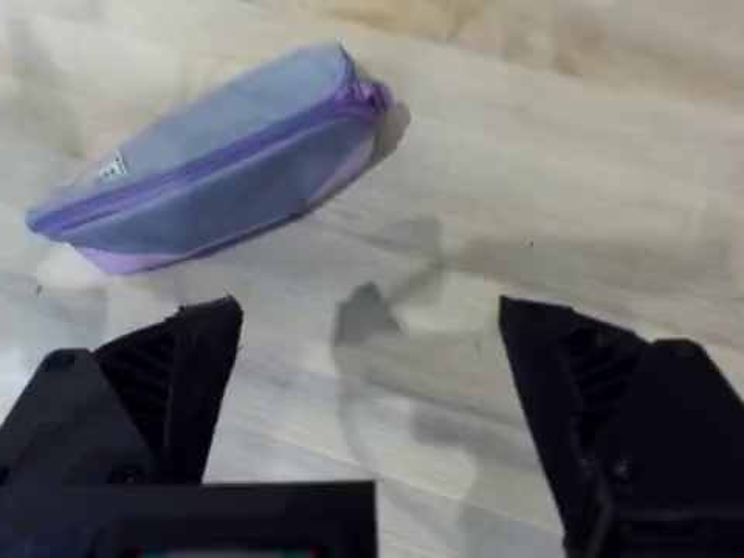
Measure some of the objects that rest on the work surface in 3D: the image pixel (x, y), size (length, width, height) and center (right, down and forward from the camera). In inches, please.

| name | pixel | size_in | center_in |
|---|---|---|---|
| blue purple pencil case | [270, 144] | [8.0, 2.9, 3.7] | [-3.4, -2.4, 13.4] |

